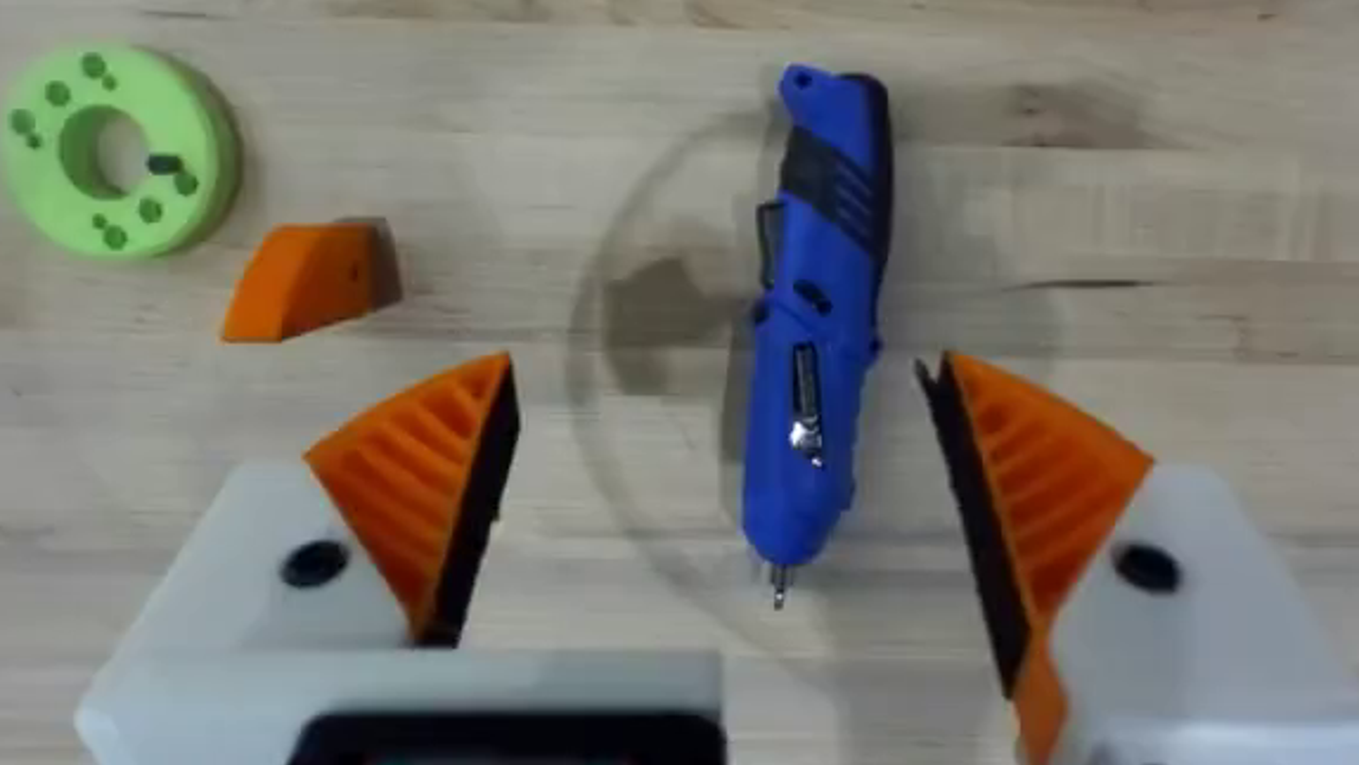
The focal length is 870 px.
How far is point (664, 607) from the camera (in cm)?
40.2
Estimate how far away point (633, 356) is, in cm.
38.6
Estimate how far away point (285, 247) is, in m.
0.320
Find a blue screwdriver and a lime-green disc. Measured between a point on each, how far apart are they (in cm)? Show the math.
Blue screwdriver: pixel (806, 325), depth ≈ 34.3 cm
Lime-green disc: pixel (117, 150), depth ≈ 37.2 cm
Gap in the image plane ≈ 30.2 cm
Depth gap = 37.2 - 34.3 = 2.9 cm
Total distance = √(gap in the image plane² + depth gap²) = √(30.2² + 2.9²) = 30.3 cm
